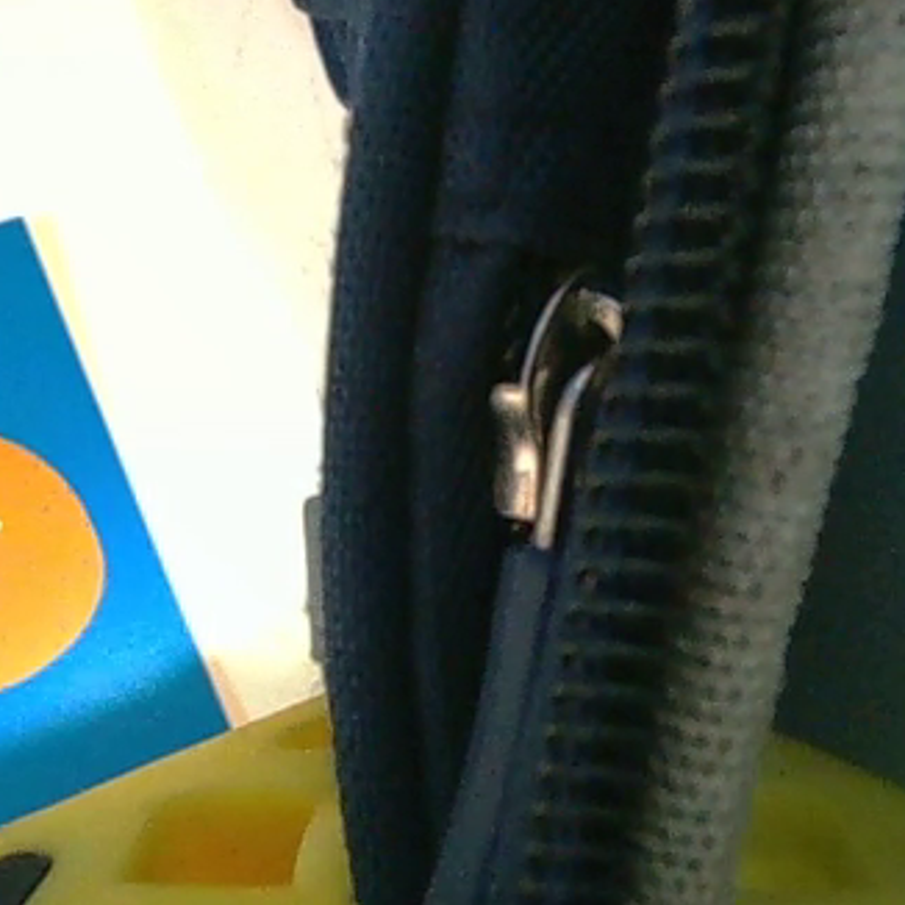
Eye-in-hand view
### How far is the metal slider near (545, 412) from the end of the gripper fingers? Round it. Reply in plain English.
The straight-line distance between the gripper tips and the metal slider near (545, 412) is 5 centimetres.

